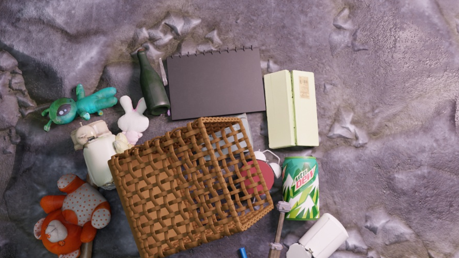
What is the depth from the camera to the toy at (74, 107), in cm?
115.0
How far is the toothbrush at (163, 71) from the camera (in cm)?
109.6
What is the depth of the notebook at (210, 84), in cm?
117.4
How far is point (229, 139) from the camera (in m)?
1.115
